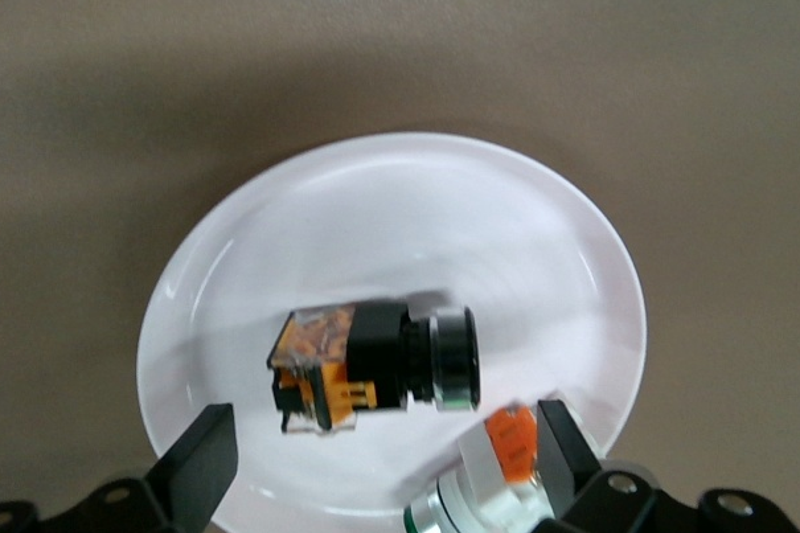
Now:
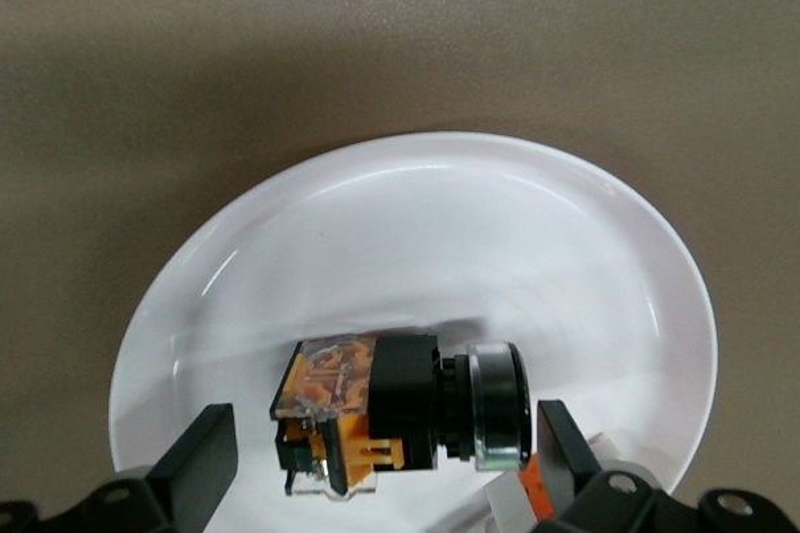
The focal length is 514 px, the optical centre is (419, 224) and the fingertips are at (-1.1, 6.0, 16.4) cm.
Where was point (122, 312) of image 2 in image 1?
[144, 289]
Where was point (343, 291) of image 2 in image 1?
[327, 267]
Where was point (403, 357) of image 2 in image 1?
[377, 320]
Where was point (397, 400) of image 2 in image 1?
[370, 352]
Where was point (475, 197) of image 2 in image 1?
[436, 187]
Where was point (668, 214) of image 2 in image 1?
[600, 199]
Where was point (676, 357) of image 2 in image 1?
[614, 323]
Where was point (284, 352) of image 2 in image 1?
[280, 319]
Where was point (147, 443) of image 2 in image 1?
[168, 400]
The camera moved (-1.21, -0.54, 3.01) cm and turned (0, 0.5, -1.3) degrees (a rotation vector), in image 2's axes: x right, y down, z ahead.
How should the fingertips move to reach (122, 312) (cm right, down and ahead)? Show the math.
Same point in image 1: (144, 289)
Lens distortion: small
With the camera's turn undone = (144, 289) rotated by (0, -0.5, 1.3) degrees = (137, 283)
Shift in y = 283 - 312 = -29 px
Pixels from centre = 283 - 224 = 59 px
Depth = (focal length * move down - pixels from centre * move ahead) / shift = (514 * (-0.54) - 59 * 3.01) / (-29) = (-277.56 - 177.59) / (-29) = -455.15 / (-29) = 15.7 cm
Right of the camera = (x - centre x) * depth / focal length = (122 - 419) * 15.7 / 514 = -9.1 cm
Down from the camera = (y - centre y) * depth / focal length = (312 - 224) * 15.7 / 514 = 2.7 cm
From the fingertips = (right, down, depth) - fingertips = (-9.1, 2.7, 15.7) - (-1.1, 6.0, 16.4) = (-8.0, -3.3, -0.7) cm
Is that point where the fingertips would close? no
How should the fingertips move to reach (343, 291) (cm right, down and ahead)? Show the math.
Same point in image 1: (327, 267)
Lens distortion: small
With the camera's turn undone = (327, 267) rotated by (0, -0.5, 1.3) degrees = (321, 265)
Shift in y = 265 - 291 = -26 px
Pixels from centre = 265 - 224 = 41 px
Depth = (focal length * move down - pixels from centre * move ahead) / shift = (514 * (-0.54) - 41 * 3.01) / (-26) = (-277.56 - 123.41) / (-26) = -400.97 / (-26) = 15.4 cm
Right of the camera = (x - centre x) * depth / focal length = (343 - 419) * 15.4 / 514 = -2.3 cm
Down from the camera = (y - centre y) * depth / focal length = (291 - 224) * 15.4 / 514 = 2.0 cm
From the fingertips = (right, down, depth) - fingertips = (-2.3, 2.0, 15.4) - (-1.1, 6.0, 16.4) = (-1.2, -4.0, -1.0) cm
Is that point where the fingertips would close? no
